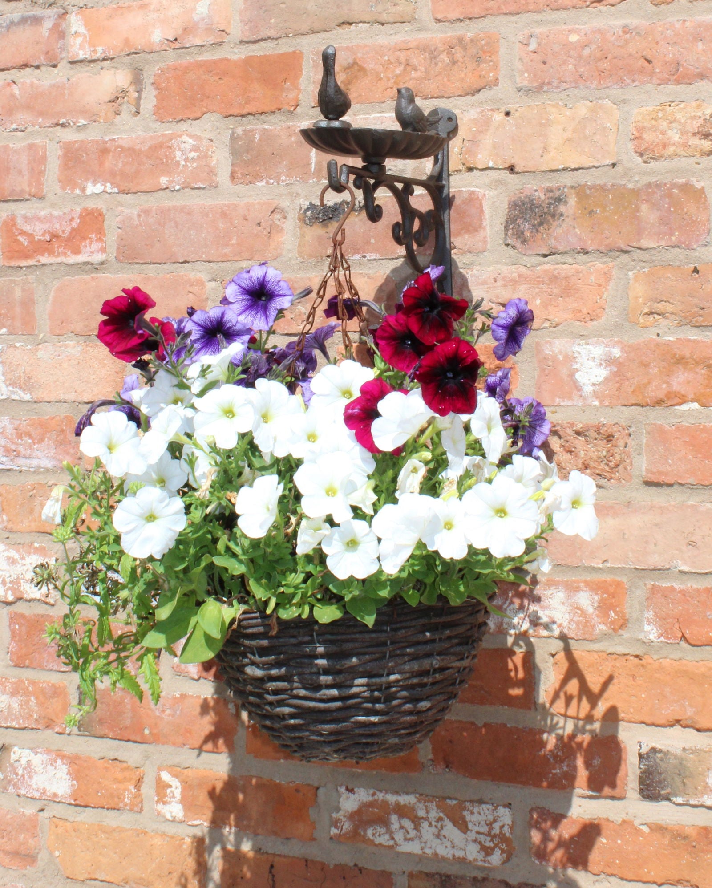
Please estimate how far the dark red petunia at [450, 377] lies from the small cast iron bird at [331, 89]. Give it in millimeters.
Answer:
353
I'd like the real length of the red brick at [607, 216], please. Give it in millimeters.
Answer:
246
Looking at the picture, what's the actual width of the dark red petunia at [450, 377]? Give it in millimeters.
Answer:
72
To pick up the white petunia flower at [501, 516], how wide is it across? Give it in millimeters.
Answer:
70
